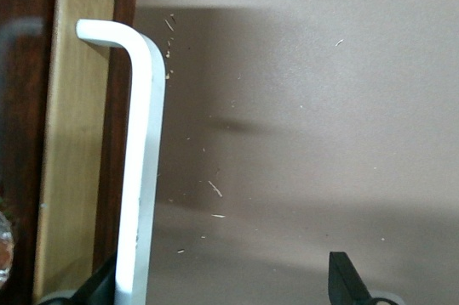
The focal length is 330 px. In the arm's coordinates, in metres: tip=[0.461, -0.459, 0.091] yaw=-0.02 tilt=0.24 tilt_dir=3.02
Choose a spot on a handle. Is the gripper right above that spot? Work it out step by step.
Handle: pixel (140, 184)
Where the gripper would land: (271, 207)
Offset right in the image ~ -0.016 m
Offset up in the image ~ 0.050 m
Image right, in the arm's axes = (cos(yaw), sin(yaw)) = (cos(-0.02), sin(-0.02)) = (1.000, -0.020)
Image up, in the arm's axes = (-sin(yaw), cos(yaw)) = (0.020, 1.000)
Move = offset right * image right + offset up * image up = -0.016 * (1.000, -0.020) + 0.050 * (0.020, 1.000) = (-0.015, 0.050) m
Target = tip + move = (0.461, -0.459) + (-0.015, 0.050) = (0.446, -0.409) m
Length of the move = sqrt((-0.015)**2 + 0.050**2) = 0.052 m
Lined up (within 0.02 m)? 0.052 >= 0.02, so no
